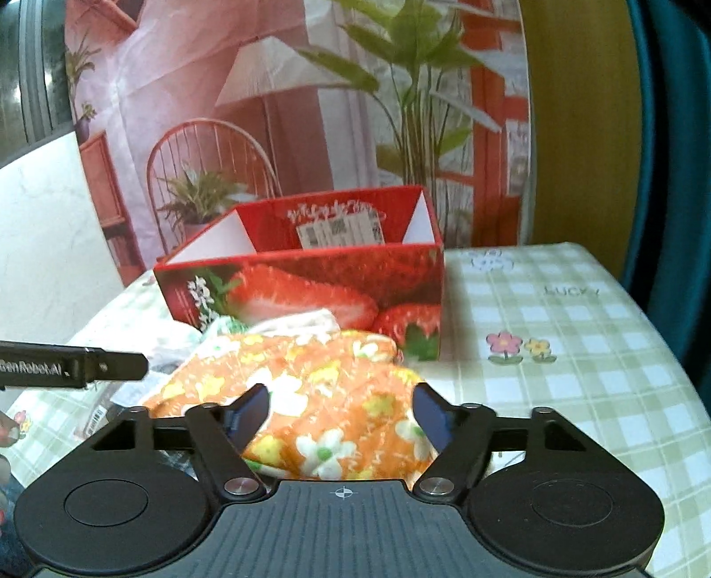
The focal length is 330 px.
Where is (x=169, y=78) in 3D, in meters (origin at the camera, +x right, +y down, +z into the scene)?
(-0.405, -0.549, 0.568)

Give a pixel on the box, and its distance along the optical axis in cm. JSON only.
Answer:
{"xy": [307, 285], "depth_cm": 31.0}

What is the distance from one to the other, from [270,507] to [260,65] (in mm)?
712

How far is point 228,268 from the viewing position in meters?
0.317

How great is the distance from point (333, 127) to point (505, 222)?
15.30 inches

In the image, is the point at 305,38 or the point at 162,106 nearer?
the point at 305,38

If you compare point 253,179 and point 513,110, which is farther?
point 253,179

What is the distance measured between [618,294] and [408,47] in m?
0.542

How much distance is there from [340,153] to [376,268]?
422mm

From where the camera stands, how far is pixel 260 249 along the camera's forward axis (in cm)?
55.6

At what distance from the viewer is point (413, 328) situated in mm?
317

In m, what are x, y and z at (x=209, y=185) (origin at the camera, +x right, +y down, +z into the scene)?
(-0.303, -0.289, 0.696)

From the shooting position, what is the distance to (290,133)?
593mm

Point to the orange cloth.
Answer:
(320, 391)

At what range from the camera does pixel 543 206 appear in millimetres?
546

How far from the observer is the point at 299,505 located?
5.2 cm

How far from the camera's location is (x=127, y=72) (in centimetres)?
57.5

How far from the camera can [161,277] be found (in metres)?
0.339

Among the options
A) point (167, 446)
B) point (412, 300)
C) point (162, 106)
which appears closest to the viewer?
point (167, 446)
